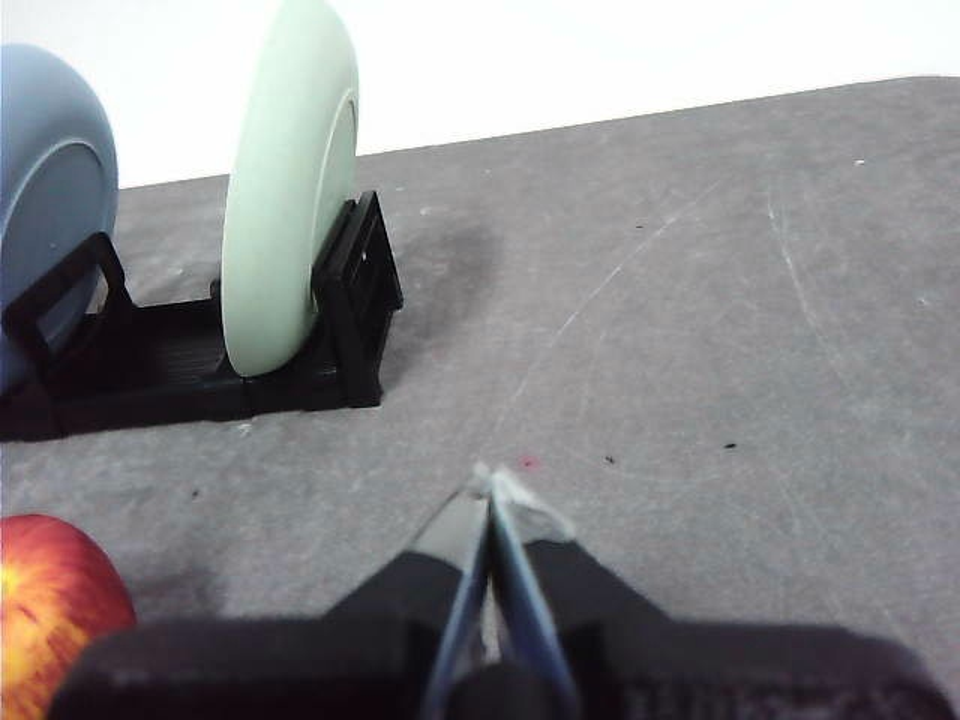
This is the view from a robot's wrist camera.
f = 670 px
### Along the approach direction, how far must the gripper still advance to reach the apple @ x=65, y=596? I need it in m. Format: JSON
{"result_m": 0.053}

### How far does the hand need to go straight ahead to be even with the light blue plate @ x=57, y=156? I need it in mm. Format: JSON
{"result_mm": 250}

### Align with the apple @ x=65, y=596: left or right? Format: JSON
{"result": "left"}

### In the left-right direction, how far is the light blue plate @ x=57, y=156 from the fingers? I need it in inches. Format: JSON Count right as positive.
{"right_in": -8.8}

